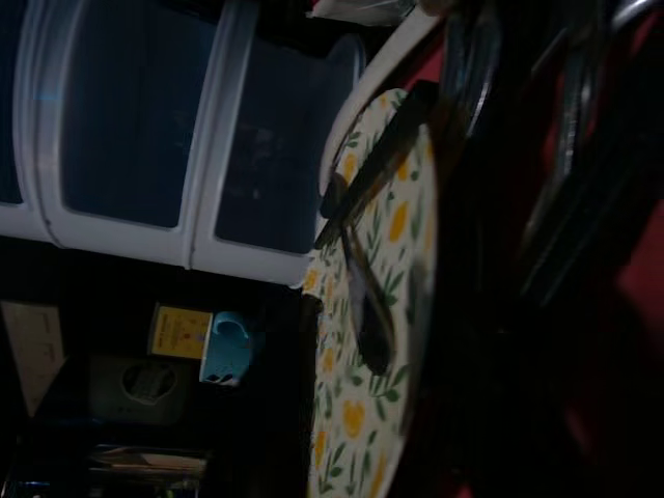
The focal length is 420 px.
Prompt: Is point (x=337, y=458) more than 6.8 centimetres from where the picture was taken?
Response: yes

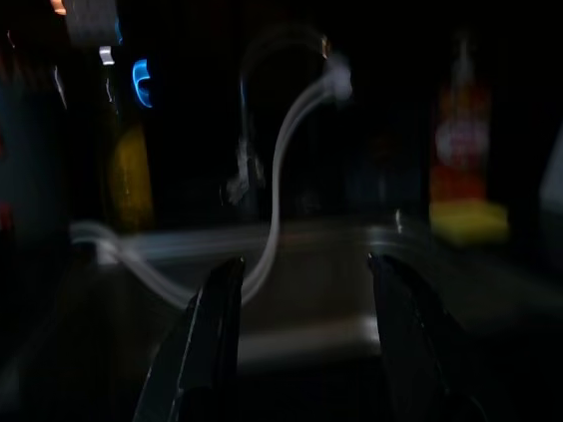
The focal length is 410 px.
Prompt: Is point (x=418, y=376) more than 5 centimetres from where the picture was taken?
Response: yes

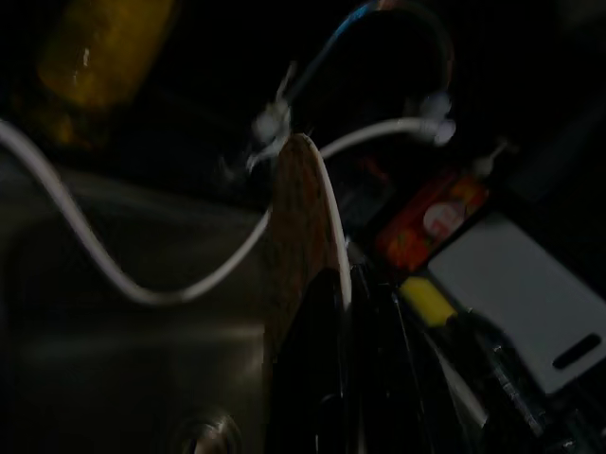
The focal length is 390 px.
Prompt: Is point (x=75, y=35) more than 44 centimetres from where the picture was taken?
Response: no

